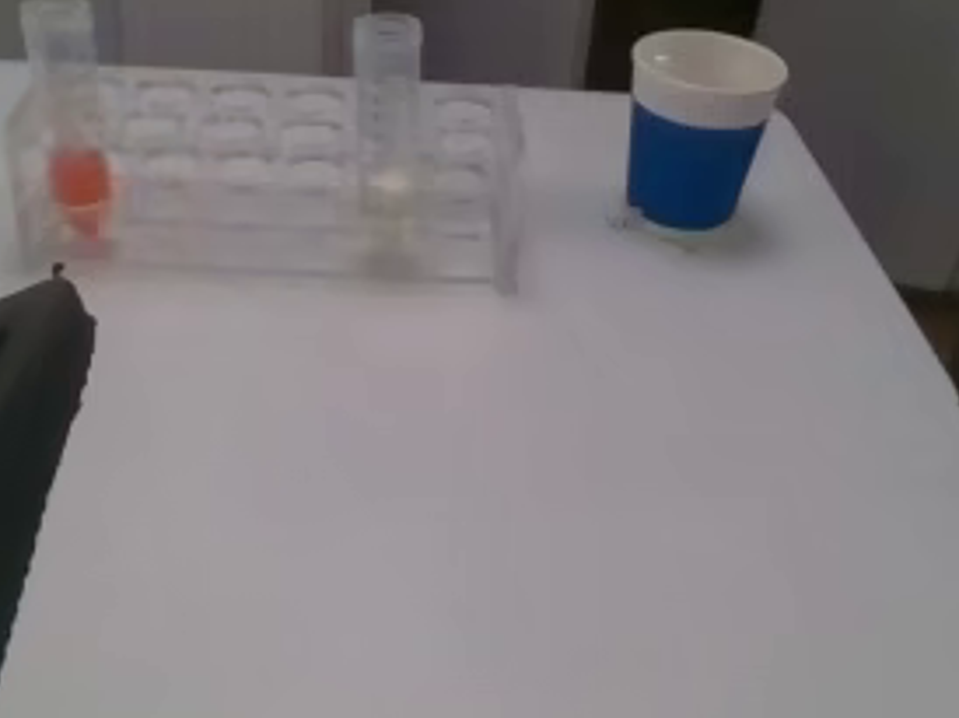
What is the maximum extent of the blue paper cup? 10.5 centimetres
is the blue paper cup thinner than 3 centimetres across nope
